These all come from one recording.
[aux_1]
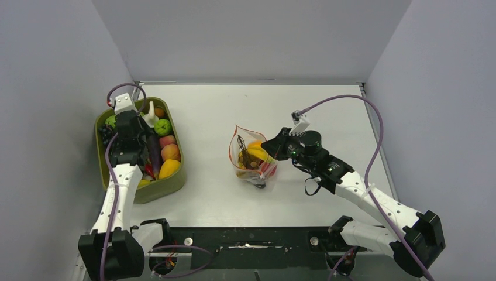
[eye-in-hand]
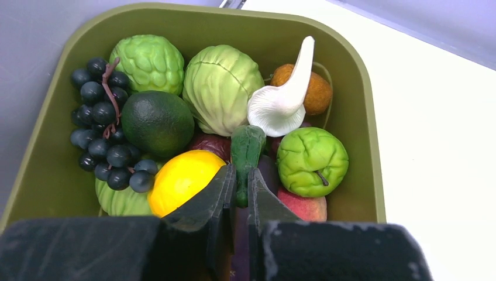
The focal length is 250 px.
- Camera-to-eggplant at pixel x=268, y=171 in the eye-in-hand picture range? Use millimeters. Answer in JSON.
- {"result_mm": 242}
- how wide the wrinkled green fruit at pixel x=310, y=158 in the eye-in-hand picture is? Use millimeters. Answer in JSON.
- {"result_mm": 65}
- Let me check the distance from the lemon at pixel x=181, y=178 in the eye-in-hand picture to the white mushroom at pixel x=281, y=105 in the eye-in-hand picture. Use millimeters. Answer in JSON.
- {"result_mm": 109}
